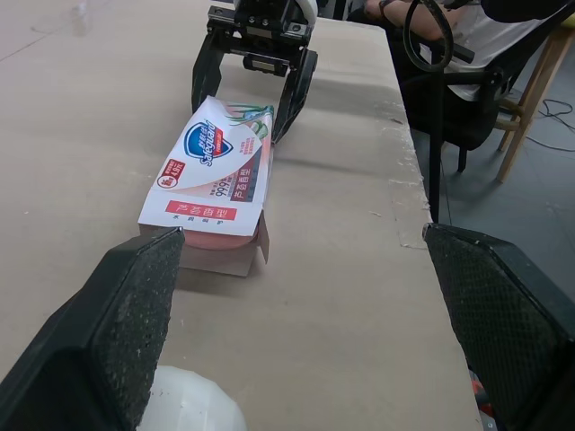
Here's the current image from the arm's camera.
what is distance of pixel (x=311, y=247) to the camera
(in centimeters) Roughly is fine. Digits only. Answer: 22
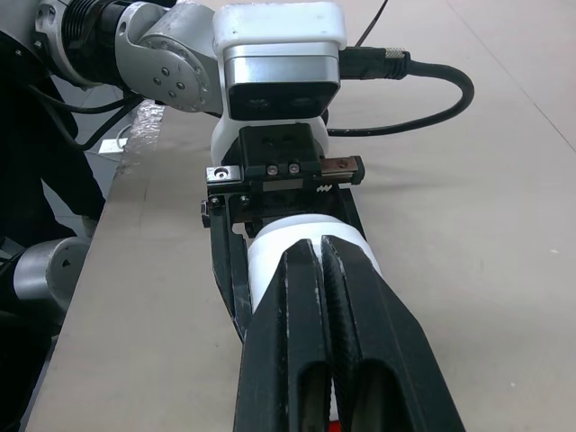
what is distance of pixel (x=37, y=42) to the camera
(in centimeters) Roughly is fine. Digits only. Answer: 24
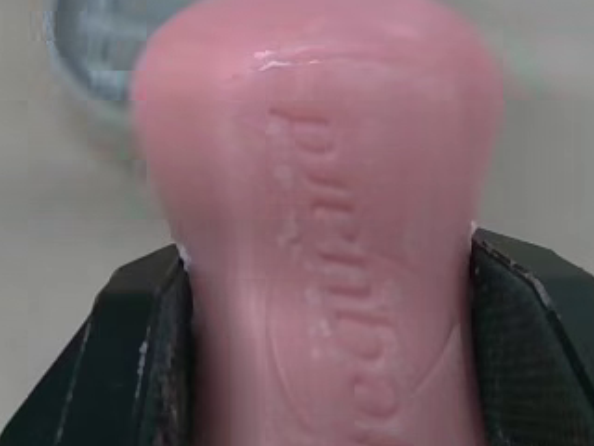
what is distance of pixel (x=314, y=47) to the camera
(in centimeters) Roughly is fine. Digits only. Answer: 8
